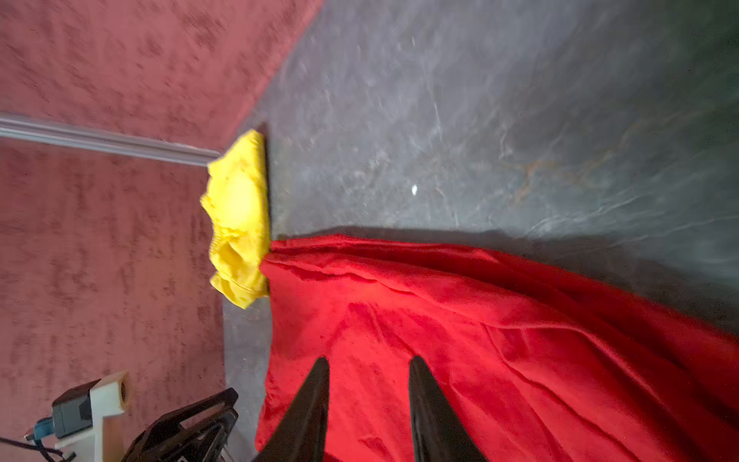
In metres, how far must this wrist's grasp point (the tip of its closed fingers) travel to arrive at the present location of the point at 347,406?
0.241

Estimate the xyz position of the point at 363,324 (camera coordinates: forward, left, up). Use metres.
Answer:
(0.267, 0.002, -0.096)

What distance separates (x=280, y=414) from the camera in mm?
399

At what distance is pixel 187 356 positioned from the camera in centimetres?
67.2

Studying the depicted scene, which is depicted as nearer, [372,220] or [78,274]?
[372,220]

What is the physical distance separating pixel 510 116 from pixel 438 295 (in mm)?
125

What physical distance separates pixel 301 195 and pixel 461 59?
26.6 centimetres

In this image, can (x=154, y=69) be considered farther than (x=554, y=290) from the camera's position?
Yes

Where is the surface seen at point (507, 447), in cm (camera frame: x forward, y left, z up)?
(16.1, -8.9, -13.0)

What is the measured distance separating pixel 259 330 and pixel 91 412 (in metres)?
0.284

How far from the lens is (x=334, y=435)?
301 millimetres

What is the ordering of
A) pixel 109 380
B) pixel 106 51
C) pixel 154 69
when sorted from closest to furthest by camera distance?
1. pixel 109 380
2. pixel 106 51
3. pixel 154 69

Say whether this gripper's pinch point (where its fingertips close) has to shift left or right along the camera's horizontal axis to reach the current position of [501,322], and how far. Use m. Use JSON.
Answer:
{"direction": "right", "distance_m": 0.076}

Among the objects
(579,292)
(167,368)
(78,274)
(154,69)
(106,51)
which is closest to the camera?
(579,292)

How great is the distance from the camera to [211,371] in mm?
700

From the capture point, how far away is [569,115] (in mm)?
155

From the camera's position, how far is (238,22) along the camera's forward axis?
15.74 inches

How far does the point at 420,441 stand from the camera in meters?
0.071

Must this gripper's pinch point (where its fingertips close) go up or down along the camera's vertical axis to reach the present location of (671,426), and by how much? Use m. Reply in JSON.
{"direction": "down", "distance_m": 0.024}

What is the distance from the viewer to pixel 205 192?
77.4cm

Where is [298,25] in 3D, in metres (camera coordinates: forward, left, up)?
(0.407, 0.105, 0.293)

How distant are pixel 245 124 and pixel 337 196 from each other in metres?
0.388

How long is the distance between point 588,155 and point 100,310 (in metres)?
0.875

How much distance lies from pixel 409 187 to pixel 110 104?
0.668m

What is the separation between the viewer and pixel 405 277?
197 millimetres

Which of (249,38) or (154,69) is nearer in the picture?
(249,38)

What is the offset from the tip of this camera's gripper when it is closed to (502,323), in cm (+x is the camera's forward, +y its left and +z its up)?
(4.7, -7.6, 0.0)
